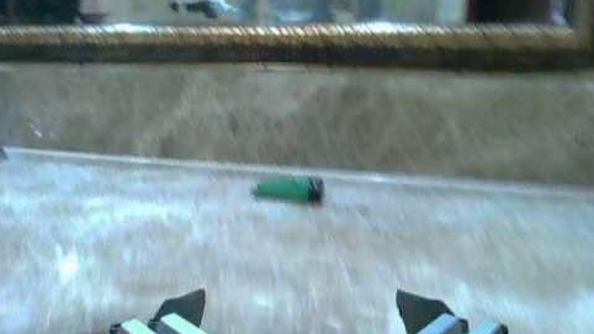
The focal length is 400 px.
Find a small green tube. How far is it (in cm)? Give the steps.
Position in the image: (286, 189)
Edge pixels: (252, 191), (323, 191)
Size in the image = 323 - 252 = 71 px
Actual size ~ 10.0 cm
Depth = focal length * actual size / size in the image = 400 * 10.0 / 71 = 56.3 cm
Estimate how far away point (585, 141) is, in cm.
54.7
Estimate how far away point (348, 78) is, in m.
0.624
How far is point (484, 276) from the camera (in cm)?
37.3
